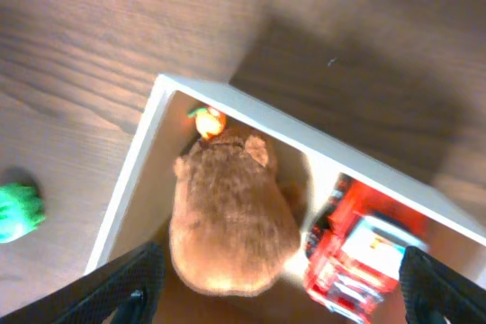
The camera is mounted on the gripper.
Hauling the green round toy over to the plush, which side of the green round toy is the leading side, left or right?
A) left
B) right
B
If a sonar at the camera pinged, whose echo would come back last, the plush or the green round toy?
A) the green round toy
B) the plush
A
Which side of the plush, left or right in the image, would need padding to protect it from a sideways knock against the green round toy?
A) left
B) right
A
